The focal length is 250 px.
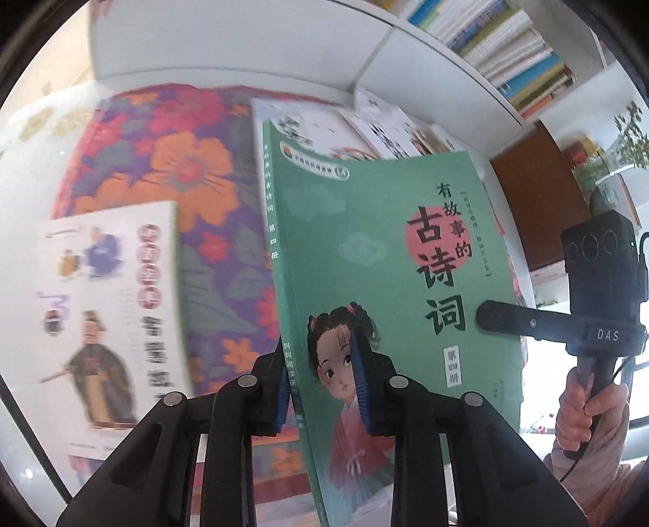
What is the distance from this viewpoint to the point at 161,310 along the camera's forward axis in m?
0.174

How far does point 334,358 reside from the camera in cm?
12.1

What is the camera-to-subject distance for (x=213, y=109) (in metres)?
0.250

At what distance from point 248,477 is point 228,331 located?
6.50 inches

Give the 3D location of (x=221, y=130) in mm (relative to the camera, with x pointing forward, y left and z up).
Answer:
(246, 117, 168)

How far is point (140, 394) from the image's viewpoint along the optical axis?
0.480 feet

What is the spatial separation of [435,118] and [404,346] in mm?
577

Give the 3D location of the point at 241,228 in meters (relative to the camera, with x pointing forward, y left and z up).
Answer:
(0.230, 0.075, 0.042)

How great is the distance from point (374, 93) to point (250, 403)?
544 millimetres

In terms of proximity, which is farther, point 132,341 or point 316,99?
point 316,99

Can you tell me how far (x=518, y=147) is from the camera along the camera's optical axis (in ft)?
1.625

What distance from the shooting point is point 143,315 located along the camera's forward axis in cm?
16.5

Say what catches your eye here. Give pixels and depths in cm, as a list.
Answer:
- worktop (134, 170): 19.7 cm
- green book (385, 263): 15.0 cm

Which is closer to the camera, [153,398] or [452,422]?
[452,422]

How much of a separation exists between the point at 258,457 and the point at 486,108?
2.535ft

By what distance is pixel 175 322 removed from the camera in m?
0.178

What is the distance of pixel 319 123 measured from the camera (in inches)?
11.31

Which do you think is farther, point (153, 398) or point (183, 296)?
point (183, 296)
